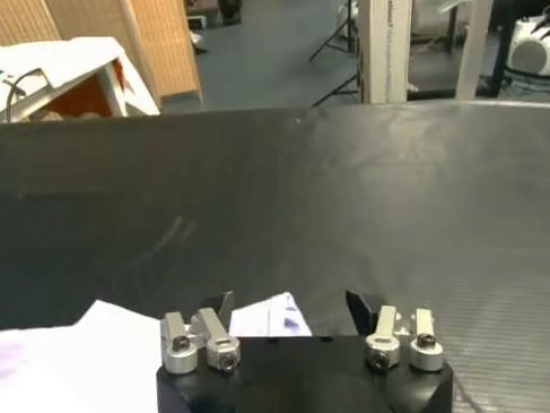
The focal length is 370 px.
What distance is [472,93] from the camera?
50.91 inches

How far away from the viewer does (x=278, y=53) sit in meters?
3.398

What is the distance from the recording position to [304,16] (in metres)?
4.393

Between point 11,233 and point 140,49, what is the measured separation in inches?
77.53

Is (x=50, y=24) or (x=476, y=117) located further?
(x=50, y=24)

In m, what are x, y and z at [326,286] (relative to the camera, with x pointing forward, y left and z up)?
(0.271, -0.038, -0.059)

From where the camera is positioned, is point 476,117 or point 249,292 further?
point 476,117

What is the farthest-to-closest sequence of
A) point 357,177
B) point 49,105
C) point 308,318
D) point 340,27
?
point 340,27, point 49,105, point 357,177, point 308,318

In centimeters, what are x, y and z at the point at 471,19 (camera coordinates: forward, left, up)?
(115.7, -61.2, 58.0)

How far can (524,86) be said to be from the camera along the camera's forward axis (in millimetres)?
2193

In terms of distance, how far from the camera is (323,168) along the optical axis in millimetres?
391

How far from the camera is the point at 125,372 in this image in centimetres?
22.5

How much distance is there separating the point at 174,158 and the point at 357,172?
21.9 cm

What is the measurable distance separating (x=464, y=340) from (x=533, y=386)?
0.128 feet

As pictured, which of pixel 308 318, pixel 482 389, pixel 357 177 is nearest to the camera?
pixel 482 389

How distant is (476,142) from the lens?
39.0 cm

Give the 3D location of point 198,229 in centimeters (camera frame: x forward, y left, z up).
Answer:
(34.2, 7.1, -2.1)

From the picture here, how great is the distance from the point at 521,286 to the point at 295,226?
6.75 inches

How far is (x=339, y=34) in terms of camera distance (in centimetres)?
343.5

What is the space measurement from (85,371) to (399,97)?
115.7cm

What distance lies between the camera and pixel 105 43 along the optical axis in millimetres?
1076

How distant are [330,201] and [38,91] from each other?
2.723 ft

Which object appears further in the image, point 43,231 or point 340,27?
point 340,27
